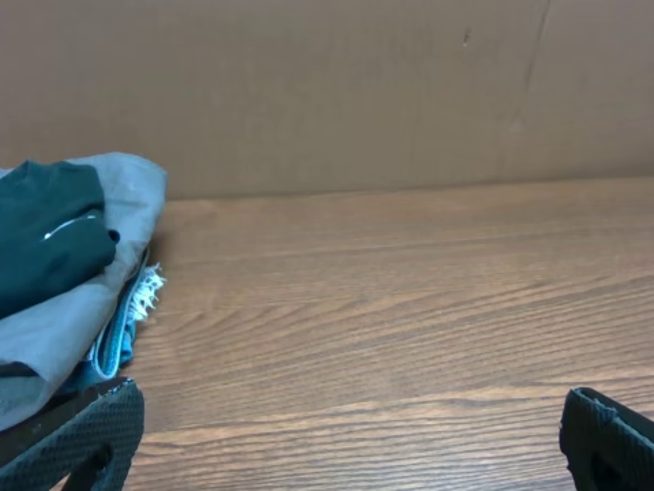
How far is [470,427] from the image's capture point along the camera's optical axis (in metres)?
0.286

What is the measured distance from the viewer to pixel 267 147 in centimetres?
58.4

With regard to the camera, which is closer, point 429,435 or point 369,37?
point 429,435

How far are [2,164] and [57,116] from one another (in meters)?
0.099

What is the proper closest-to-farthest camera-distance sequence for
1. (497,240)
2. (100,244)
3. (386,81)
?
(100,244)
(497,240)
(386,81)

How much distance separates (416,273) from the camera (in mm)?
445

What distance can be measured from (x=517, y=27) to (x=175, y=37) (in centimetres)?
40.6

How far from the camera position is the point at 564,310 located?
389mm

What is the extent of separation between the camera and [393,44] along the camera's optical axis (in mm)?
525

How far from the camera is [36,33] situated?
0.488 metres

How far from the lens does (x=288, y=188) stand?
62.1 centimetres

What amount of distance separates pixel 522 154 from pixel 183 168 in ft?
1.568

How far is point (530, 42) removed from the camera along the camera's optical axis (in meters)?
0.543

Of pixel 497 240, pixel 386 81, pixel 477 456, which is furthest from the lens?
pixel 386 81

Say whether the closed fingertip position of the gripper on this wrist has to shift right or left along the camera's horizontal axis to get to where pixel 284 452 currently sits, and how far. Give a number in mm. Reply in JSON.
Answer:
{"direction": "left", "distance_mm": 32}

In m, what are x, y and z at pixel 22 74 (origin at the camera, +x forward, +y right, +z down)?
(0.509, -0.336, -0.189)

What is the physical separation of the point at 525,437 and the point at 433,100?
1.411 feet

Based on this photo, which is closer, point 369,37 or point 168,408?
point 168,408

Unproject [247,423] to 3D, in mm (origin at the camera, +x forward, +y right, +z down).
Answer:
(294, -52, 117)

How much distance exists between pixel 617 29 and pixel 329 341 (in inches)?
21.76

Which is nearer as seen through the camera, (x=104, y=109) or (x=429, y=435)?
(x=429, y=435)

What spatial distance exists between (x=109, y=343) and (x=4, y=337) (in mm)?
77

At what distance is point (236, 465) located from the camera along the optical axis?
268 mm

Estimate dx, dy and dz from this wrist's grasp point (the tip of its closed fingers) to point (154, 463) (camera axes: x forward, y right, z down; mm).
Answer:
(176, -109, 97)

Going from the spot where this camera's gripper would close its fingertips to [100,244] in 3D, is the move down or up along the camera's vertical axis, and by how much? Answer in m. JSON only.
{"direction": "up", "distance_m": 0.034}

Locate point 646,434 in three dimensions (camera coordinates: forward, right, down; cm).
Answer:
(6.7, 5.1, 3.0)

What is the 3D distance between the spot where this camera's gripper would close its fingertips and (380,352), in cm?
26.2
